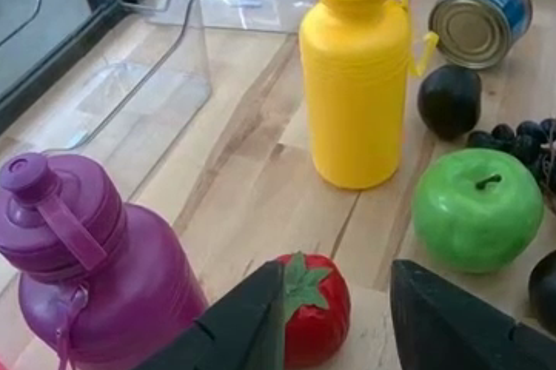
Q1. What distance lies between the yellow bottle and the tips of the gripper?
A1. The straight-line distance between the gripper tips and the yellow bottle is 8.8 inches.

Q2. Relative to my gripper, is the green apple on the left or the right?
A2. Relative to the end effector, the green apple falls on the right.

Q3. Does the small red tomato lie closer than 12 inches to the tips of the claw? Yes or no?
A3. yes

